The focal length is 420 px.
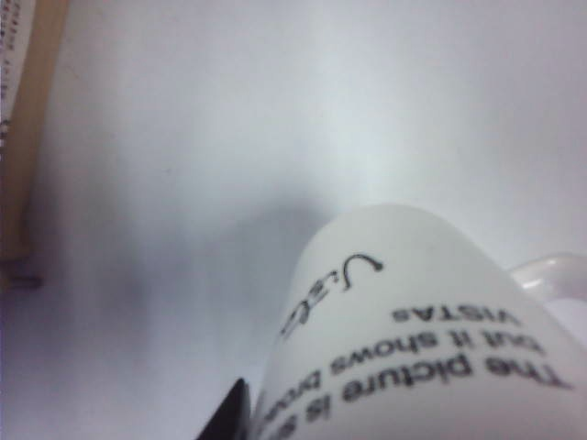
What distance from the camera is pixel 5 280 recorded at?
0.606 ft

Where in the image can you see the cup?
(414, 330)

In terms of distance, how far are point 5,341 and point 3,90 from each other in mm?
113

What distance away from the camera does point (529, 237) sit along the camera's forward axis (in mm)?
230

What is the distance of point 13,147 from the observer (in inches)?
7.12

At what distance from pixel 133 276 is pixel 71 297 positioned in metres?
0.030

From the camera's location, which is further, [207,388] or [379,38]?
[379,38]

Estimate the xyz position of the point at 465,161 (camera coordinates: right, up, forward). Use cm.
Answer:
(9.0, 3.3, 22.9)

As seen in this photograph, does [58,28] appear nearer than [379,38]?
Yes

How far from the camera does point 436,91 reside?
230 mm

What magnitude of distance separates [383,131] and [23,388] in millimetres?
216

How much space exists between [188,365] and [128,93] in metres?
0.137

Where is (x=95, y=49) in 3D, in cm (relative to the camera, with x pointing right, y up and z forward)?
(-10.3, 8.6, 20.9)

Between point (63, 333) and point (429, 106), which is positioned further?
point (429, 106)

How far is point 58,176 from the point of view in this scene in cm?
20.2

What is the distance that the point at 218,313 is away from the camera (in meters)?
0.206

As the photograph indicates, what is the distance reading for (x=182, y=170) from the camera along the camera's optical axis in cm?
21.0

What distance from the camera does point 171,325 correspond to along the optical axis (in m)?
0.203
